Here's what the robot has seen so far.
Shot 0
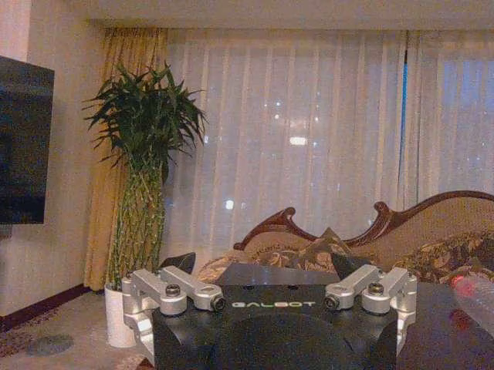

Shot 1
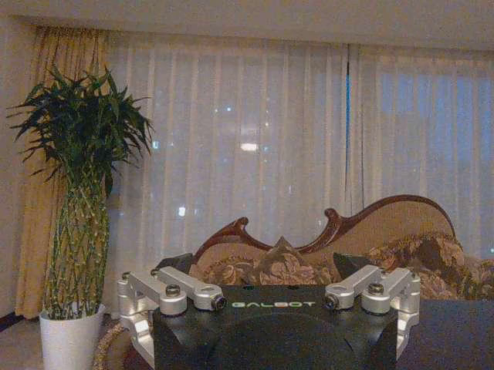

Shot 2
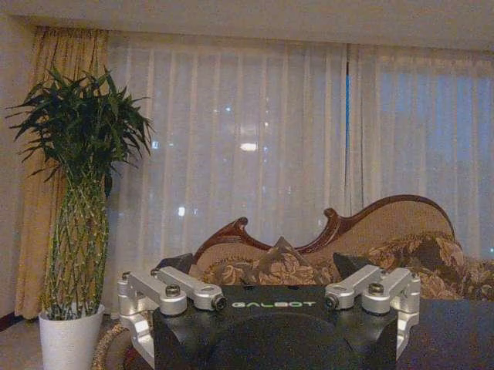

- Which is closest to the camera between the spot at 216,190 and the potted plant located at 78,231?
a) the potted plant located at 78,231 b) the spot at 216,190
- a
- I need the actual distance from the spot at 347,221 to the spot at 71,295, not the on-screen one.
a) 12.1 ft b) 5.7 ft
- b
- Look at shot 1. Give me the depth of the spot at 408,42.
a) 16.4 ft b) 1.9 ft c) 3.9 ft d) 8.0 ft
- d
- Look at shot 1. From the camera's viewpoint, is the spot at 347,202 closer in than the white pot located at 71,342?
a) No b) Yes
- a
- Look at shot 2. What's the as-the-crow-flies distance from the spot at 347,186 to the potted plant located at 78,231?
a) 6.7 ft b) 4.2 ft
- a
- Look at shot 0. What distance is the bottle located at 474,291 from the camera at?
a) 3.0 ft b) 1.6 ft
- b
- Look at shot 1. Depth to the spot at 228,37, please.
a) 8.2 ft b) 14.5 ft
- a
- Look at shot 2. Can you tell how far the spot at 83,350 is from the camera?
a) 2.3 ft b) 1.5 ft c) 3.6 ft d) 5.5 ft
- d
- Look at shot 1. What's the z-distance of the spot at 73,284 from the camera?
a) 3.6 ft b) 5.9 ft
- b
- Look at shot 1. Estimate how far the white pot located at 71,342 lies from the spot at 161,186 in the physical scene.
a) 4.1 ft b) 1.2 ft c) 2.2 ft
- a
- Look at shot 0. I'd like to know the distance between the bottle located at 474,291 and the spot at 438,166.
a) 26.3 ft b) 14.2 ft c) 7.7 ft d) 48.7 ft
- c
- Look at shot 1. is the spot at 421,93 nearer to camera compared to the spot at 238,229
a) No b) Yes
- a
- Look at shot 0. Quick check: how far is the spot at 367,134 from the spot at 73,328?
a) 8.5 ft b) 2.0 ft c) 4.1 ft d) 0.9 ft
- a
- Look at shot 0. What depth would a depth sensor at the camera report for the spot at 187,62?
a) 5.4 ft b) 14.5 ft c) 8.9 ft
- c
